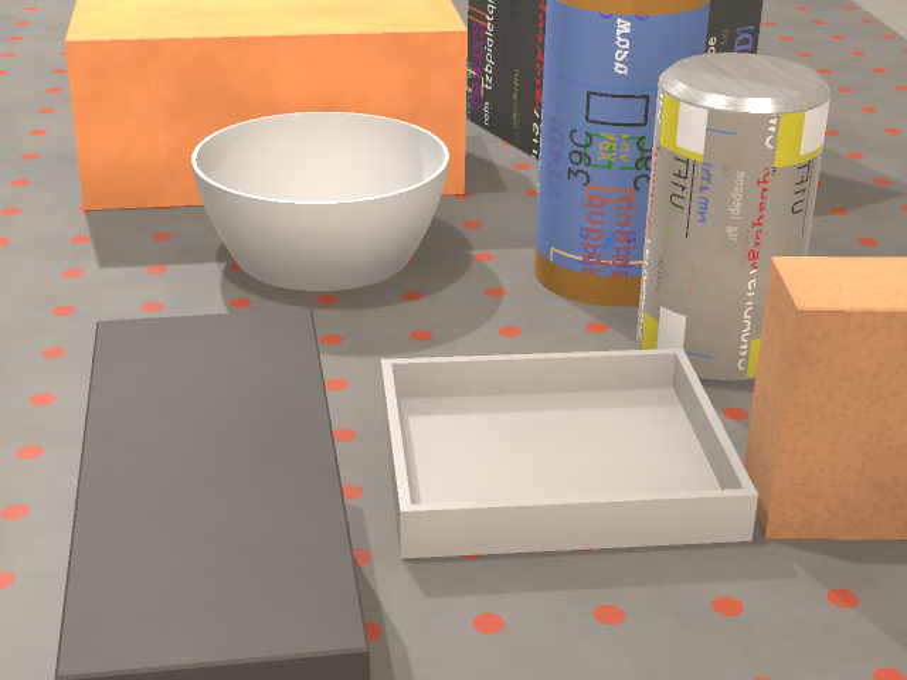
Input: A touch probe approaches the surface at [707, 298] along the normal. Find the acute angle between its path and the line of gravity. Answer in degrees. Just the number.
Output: 90
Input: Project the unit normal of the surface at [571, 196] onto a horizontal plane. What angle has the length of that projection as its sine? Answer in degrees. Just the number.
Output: 90
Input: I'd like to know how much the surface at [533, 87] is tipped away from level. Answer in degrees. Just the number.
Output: 90
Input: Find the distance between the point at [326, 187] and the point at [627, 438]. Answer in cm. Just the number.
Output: 26
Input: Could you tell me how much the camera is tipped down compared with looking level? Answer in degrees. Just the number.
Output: 28
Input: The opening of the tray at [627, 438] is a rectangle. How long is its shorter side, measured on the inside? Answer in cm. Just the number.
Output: 10
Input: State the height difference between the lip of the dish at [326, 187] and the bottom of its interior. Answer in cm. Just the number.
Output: 5
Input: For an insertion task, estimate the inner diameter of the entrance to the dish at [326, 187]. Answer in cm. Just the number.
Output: 12
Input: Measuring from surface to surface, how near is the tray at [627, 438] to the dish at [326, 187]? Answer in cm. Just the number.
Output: 9
